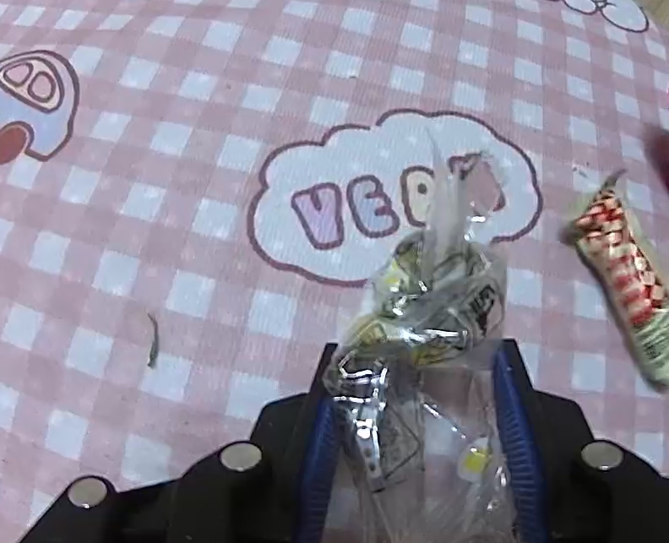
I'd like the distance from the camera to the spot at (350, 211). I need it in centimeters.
15.8 cm.
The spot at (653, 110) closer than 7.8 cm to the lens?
no
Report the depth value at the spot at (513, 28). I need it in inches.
Roughly 7.9 in.
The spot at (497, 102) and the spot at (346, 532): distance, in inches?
6.1 in or so.
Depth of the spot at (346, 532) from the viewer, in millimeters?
Close to 123 mm.
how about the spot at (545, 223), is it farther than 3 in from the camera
yes
